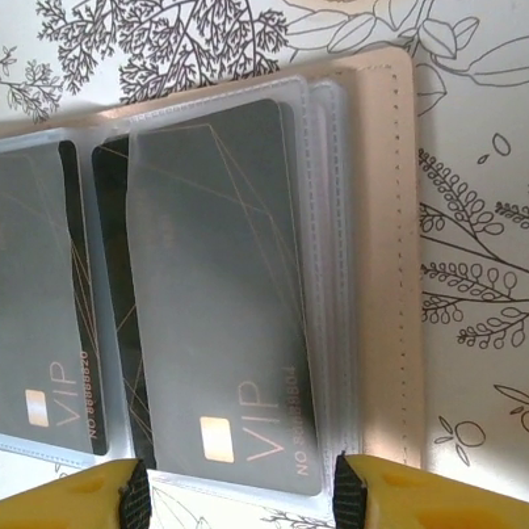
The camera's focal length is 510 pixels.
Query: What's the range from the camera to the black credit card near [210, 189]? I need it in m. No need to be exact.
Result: 0.12
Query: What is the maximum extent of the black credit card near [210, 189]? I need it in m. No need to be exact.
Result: 0.09
